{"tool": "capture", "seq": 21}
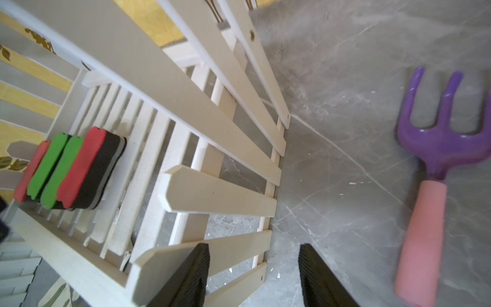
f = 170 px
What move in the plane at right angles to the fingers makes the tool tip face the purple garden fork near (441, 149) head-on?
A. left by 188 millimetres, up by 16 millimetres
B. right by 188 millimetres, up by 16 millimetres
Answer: B. right by 188 millimetres, up by 16 millimetres
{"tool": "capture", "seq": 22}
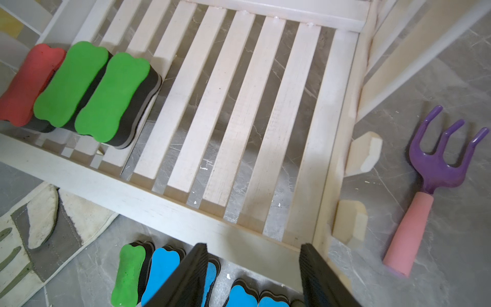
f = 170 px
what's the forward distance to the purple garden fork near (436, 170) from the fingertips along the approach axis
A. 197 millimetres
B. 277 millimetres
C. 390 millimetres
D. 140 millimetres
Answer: D. 140 millimetres
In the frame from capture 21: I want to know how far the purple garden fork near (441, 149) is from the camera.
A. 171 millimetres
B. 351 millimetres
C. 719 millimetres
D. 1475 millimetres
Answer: A. 171 millimetres
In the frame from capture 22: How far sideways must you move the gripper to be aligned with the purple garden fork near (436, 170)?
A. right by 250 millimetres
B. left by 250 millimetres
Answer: A. right by 250 millimetres
